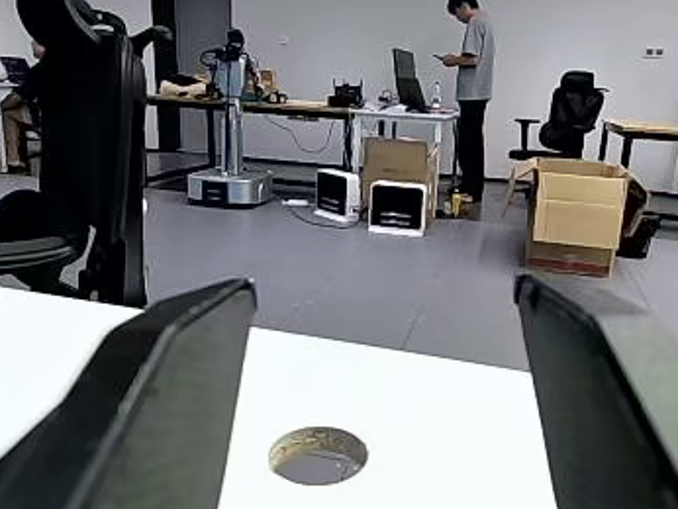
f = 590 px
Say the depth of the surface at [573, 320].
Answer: 7.3 centimetres
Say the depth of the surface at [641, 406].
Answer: 5.9 centimetres
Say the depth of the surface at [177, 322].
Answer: 7.8 centimetres
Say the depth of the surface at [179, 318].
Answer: 7.9 centimetres
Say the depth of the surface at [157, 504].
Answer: 6.9 centimetres
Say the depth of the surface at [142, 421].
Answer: 6.6 centimetres
